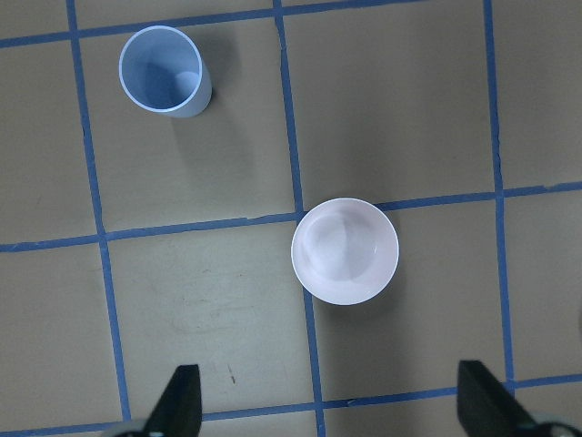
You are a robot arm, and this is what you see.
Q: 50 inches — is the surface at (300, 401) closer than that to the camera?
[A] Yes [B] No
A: [A] Yes
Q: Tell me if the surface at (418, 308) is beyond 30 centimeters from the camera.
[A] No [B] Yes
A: [B] Yes
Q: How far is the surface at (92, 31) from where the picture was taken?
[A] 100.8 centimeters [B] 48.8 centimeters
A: [B] 48.8 centimeters
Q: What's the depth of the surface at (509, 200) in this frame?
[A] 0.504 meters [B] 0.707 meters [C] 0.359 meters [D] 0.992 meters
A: [A] 0.504 meters
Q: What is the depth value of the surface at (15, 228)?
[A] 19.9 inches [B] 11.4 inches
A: [A] 19.9 inches
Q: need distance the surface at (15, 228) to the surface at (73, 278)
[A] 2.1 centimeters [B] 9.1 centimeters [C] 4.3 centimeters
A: [B] 9.1 centimeters
